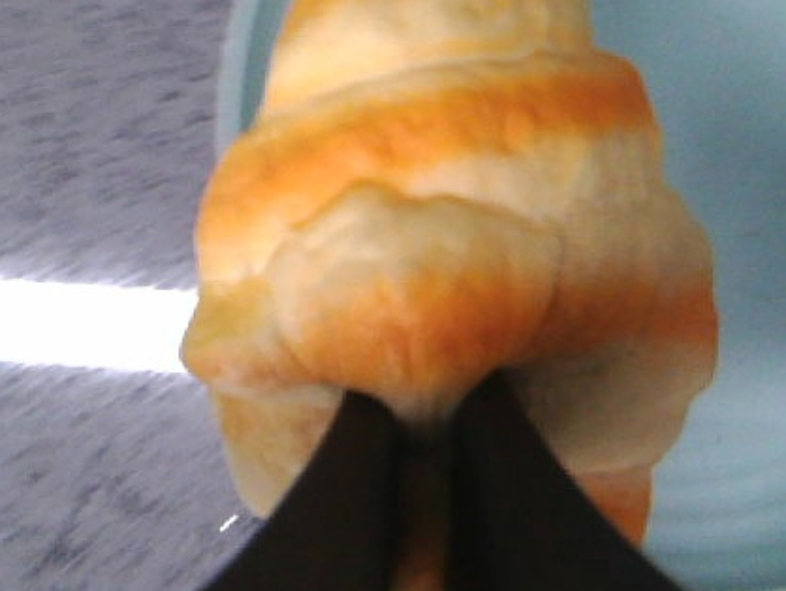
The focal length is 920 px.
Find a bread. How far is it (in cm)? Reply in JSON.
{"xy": [442, 206], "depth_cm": 10.7}
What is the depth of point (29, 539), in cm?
22.8
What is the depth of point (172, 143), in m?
0.22
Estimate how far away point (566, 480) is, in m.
0.09
